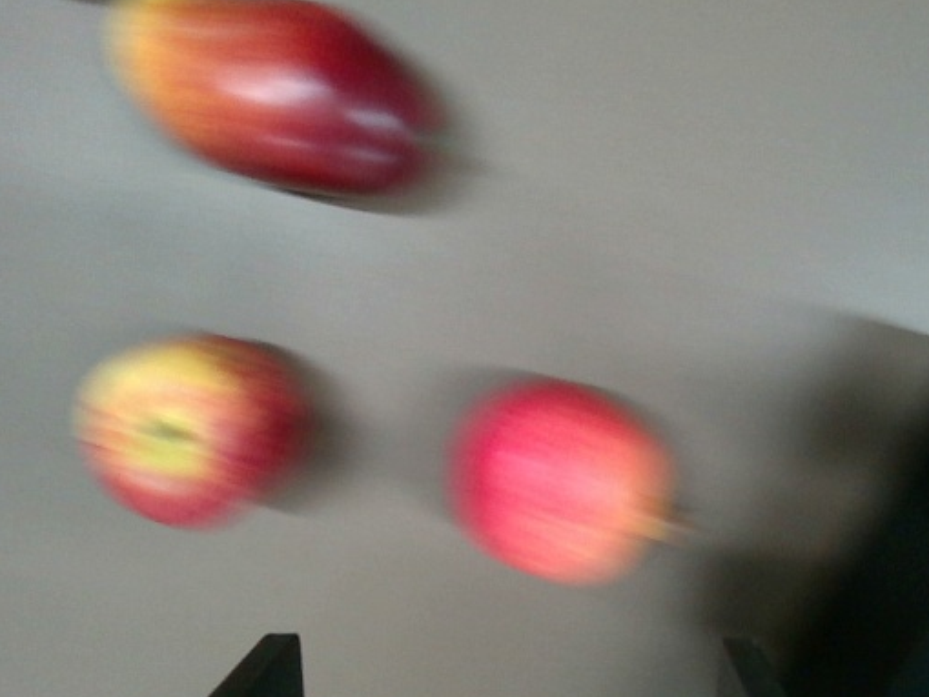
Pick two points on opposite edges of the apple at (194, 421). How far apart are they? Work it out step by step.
Physical size ≈ 6.7 cm
Edge pixels: (153, 343), (239, 506)
Size in pixels = √((239 − 153)² + (506 − 343)²) = 184 px
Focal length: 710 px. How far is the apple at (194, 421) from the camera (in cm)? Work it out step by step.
Distance = focal length × physical size ÷ size in pixels = 710 × 6.7 ÷ 184 = 25.9 cm
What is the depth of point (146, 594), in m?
0.331
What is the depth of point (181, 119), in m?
0.251
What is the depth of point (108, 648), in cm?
33.6
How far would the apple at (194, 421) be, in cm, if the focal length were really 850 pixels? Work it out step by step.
Distance = focal length × physical size ÷ size in pixels = 850 × 6.7 ÷ 184 = 31.0 cm
